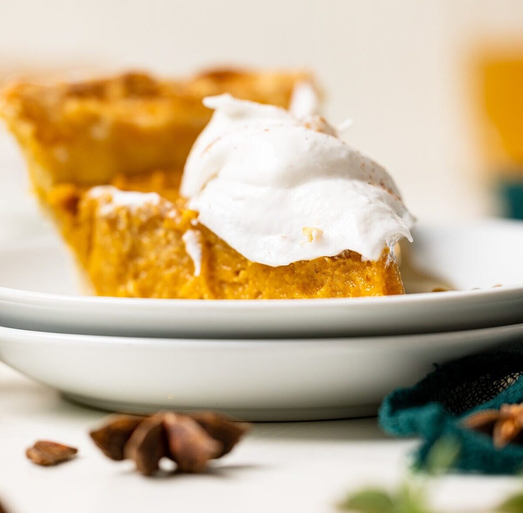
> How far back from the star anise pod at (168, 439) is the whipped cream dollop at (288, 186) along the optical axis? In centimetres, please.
That's about 6.2 cm.
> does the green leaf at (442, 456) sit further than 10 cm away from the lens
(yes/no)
Yes.
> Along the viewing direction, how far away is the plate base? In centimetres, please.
26.9 cm or so.
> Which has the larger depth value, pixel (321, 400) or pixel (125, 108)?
Pixel (125, 108) is the more distant one.
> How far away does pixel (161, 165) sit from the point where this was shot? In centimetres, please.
Pixel (161, 165) sits about 42.8 cm away.
